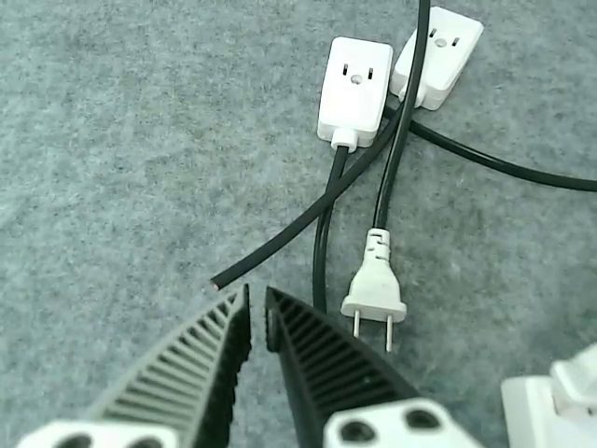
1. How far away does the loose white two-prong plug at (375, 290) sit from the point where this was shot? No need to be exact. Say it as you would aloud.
One hundred forty-seven millimetres.
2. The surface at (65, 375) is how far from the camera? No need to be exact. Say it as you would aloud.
One hundred forty-seven millimetres.
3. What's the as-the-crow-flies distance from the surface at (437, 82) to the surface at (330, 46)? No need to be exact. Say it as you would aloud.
Fifty-three millimetres.
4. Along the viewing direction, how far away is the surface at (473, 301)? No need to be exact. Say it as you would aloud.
One hundred sixty millimetres.
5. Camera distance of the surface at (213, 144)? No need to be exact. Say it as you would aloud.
One hundred seventy-six millimetres.
